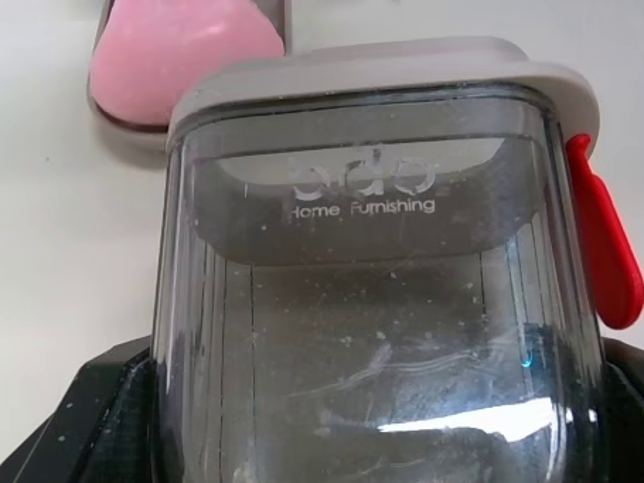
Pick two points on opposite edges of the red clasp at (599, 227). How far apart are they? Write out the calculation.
Actual size ≈ 3.3 cm
Opposite edges: (573, 138), (629, 326)
Apparent size = sqrt((629 - 573)^2 + (326 - 138)^2) = 196 px
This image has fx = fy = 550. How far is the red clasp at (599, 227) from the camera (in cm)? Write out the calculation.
Depth = focal length * actual size / apparent size = 550 * 3.3 / 196 = 9.3 cm
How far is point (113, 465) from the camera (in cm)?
7.0
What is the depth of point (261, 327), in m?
0.083
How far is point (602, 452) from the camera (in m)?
0.075
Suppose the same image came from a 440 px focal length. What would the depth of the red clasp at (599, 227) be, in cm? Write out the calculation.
Depth = focal length * actual size / apparent size = 440 * 3.3 / 196 = 7.4 cm
